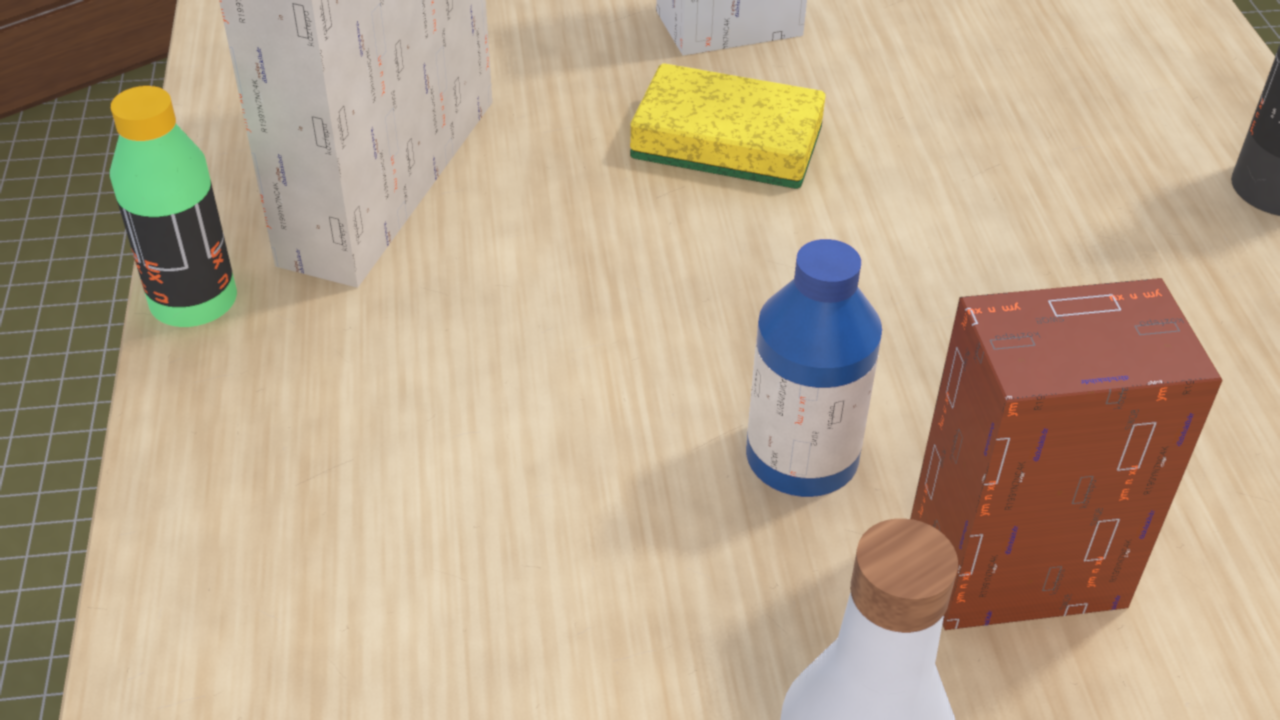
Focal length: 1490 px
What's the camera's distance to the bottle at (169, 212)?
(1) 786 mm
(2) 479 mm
1
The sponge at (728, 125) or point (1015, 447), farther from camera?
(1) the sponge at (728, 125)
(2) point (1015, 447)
1
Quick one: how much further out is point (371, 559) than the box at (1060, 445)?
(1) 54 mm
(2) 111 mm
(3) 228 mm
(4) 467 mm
2
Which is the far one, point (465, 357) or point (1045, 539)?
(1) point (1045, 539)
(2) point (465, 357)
2
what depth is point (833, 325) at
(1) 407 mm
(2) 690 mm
2
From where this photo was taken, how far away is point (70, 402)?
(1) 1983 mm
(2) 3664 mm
1
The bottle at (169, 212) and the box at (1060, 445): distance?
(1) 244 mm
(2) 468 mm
2
